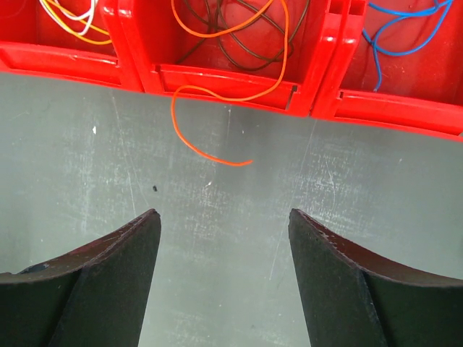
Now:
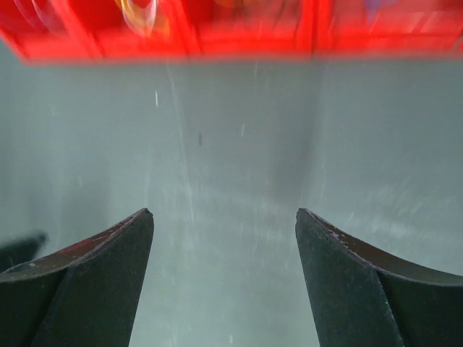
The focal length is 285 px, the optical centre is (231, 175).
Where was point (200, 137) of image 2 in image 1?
[154, 183]
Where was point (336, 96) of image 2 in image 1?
[319, 159]
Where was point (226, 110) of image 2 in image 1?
[189, 156]
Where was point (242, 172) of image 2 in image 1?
[205, 228]
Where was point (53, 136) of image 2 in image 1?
out of view
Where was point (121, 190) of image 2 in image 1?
[47, 233]
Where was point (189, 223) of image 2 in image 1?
hidden
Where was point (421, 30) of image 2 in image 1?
[427, 121]
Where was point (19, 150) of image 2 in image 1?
out of view
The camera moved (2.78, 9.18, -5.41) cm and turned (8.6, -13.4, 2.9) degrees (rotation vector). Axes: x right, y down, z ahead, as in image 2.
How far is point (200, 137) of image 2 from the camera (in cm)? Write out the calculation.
Same point in image 1: (154, 183)
Lens distortion: small
Corrected for the turn = (154, 183) rotated by (-8.6, 13.4, -2.9) degrees = (223, 228)
Shift in y = 228 - 137 = 91 px
Pixels from centre = 228 - 175 = 53 px
Depth = (focal length × move down - pixels from centre × move ahead) / shift = (285 × 9.18 - 53 × (-5.41)) / 91 = (2616.3 - (-286.73)) / 91 = 2903.03 / 91 = 31.9 cm
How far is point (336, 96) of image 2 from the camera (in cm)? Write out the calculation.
Same point in image 1: (319, 159)
Lens distortion: small
Corrected for the turn = (319, 159) rotated by (-8.6, 13.4, -2.9) degrees = (400, 196)
Shift in y = 196 - 96 = 100 px
Pixels from centre = 196 - 175 = 21 px
Depth = (focal length × move down - pixels from centre × move ahead) / shift = (285 × 9.18 - 21 × (-5.41)) / 100 = (2616.3 - (-113.61)) / 100 = 2729.91 / 100 = 27.3 cm
